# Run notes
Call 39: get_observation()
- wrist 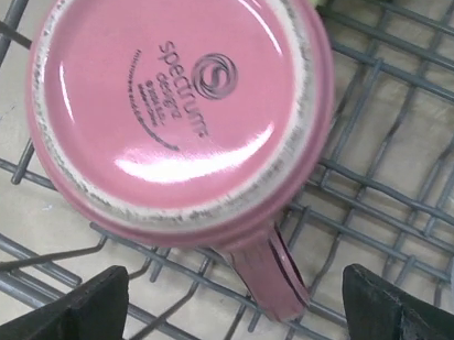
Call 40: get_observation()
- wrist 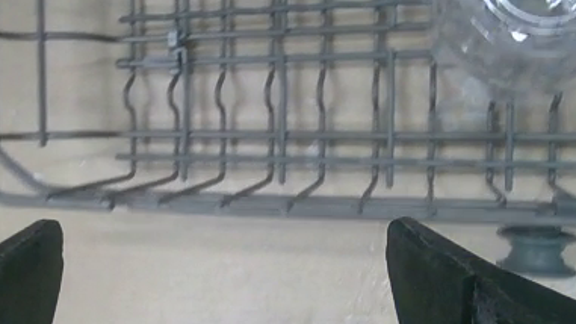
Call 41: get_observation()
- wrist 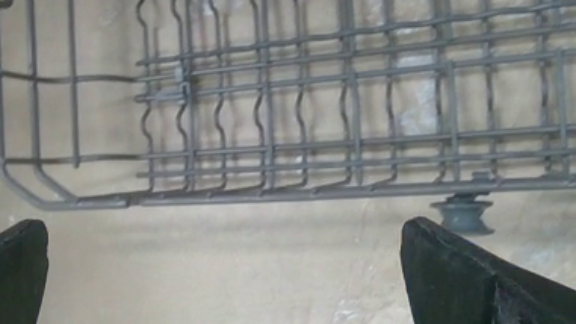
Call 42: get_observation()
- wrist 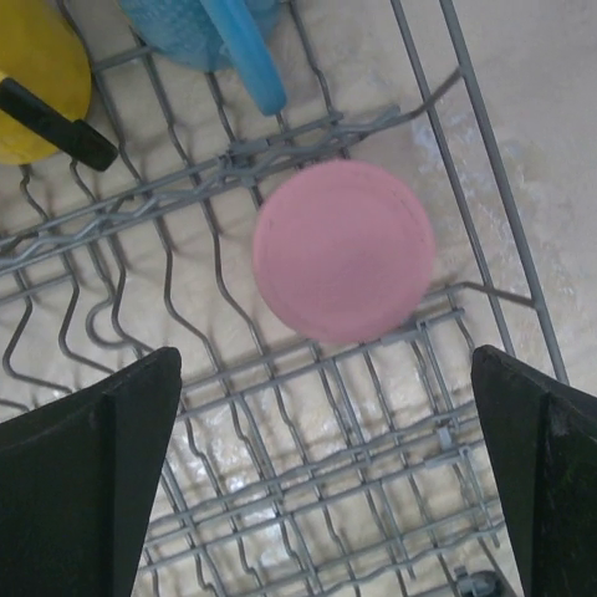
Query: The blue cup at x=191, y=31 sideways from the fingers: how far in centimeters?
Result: left 6.2 centimetres
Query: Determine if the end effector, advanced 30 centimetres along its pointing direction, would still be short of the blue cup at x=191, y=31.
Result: no
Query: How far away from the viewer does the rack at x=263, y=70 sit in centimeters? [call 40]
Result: 34.2 centimetres
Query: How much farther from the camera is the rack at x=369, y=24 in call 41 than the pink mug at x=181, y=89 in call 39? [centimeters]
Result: 27.0 centimetres
